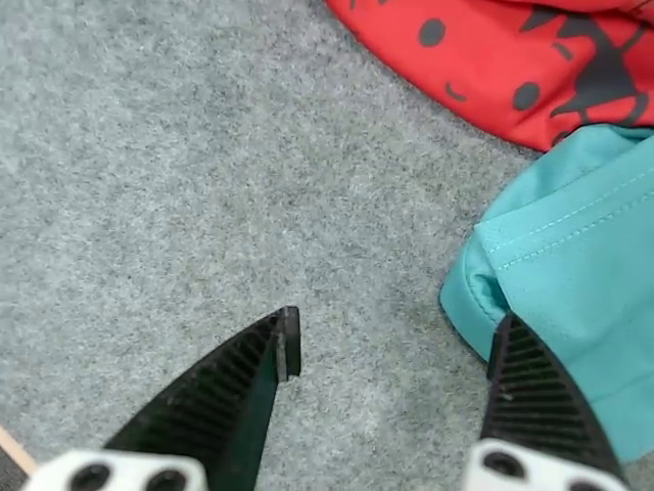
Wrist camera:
sensor-to-point (194, 330) distance: 0.196 m.
point (143, 91) ↔ point (331, 449) distance: 0.166 m.
point (348, 267) observed depth: 0.190 m.
